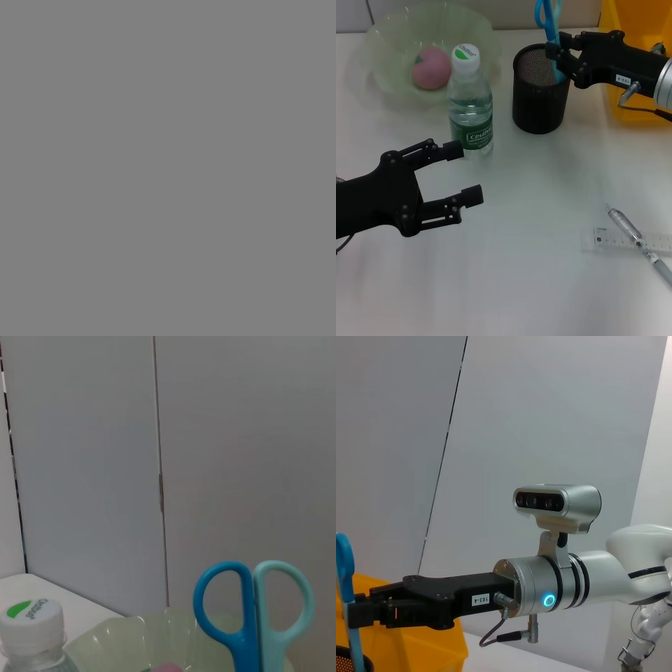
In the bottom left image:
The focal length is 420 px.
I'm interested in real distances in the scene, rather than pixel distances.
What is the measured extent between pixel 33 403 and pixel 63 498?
16.7 cm

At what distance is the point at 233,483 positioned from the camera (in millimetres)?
433

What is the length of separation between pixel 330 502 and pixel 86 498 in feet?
1.231

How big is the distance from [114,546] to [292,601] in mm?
278

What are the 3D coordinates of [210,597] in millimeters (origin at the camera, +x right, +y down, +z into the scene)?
(49, 107, 485)

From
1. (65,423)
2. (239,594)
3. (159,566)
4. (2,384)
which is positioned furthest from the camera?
(2,384)

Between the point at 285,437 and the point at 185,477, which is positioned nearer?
the point at 285,437

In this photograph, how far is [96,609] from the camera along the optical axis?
2.114 feet

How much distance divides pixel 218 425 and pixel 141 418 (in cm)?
12.1

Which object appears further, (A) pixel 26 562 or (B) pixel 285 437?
(A) pixel 26 562

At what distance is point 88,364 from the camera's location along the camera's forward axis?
0.573 meters

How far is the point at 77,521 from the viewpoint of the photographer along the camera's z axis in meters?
0.666

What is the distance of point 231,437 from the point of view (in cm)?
42.4

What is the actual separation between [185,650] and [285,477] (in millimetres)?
216

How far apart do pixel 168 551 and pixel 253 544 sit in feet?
0.427

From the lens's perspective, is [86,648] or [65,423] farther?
[65,423]

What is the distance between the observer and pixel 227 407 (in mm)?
420

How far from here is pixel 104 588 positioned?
645mm

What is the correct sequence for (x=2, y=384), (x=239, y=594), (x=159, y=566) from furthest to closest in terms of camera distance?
(x=2, y=384)
(x=159, y=566)
(x=239, y=594)

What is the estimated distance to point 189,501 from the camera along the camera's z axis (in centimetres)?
48.1

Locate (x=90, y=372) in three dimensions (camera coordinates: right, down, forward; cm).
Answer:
(-10.4, -17.7, 57.2)

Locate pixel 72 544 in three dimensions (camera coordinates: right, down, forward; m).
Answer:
(-0.157, 0.066, 0.692)

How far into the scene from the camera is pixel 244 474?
16.54 inches
